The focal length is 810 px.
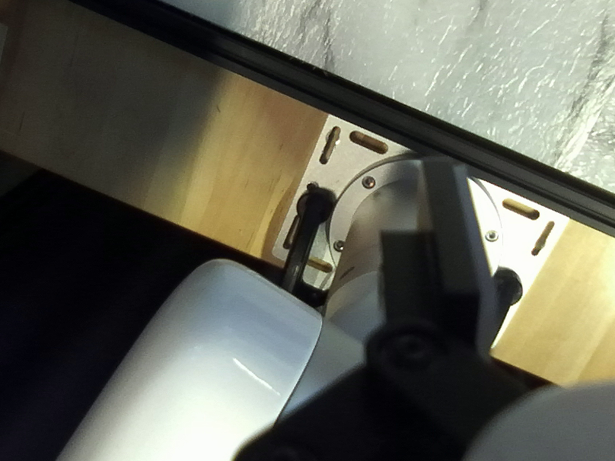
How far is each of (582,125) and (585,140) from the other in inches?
0.43

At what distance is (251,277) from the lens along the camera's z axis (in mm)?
345

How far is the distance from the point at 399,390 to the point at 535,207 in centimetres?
51.0

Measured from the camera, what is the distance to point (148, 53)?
597 millimetres

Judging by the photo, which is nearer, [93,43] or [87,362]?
[93,43]

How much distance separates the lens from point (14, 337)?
2.807 feet

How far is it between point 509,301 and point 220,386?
1.105ft

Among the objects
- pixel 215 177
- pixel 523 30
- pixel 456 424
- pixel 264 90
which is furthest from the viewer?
pixel 215 177

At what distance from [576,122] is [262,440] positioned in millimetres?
502

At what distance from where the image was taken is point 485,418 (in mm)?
92

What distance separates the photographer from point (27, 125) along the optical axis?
0.64m

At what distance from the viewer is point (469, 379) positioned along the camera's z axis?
0.333 feet

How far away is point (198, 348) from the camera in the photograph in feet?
1.08

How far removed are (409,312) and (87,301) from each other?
853 mm

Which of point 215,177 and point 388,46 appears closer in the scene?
point 388,46

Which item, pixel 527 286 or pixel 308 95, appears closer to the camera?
pixel 308 95

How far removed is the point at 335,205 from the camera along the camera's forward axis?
0.61m

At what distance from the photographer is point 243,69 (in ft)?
1.87

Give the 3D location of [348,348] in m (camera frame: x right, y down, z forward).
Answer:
(0.017, 0.048, 0.341)

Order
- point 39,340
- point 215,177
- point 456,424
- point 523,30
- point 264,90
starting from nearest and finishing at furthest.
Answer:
point 456,424 < point 523,30 < point 264,90 < point 215,177 < point 39,340

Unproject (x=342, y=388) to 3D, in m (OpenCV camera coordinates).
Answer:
(0.005, 0.021, 0.110)

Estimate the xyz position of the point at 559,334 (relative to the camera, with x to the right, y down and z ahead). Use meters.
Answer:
(0.192, 0.079, 0.632)
